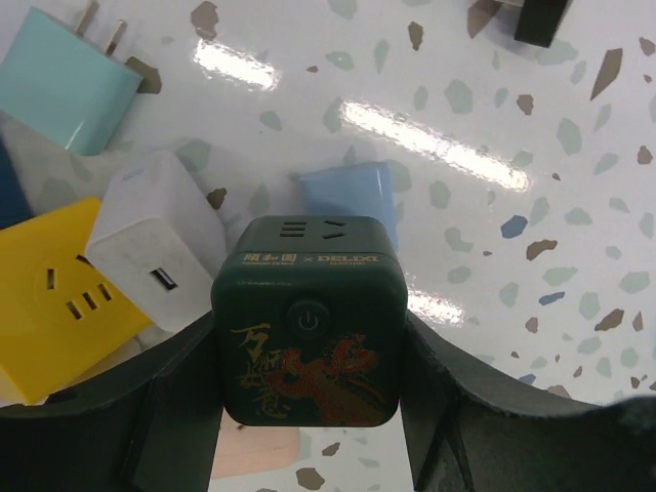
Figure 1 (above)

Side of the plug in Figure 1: left.
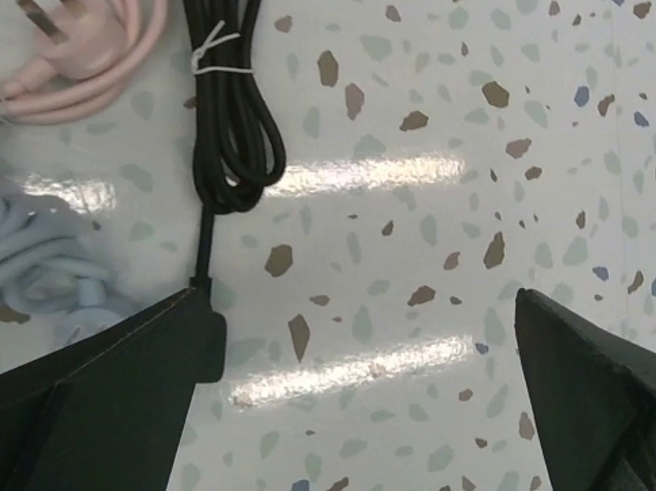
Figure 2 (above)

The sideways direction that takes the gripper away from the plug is right.
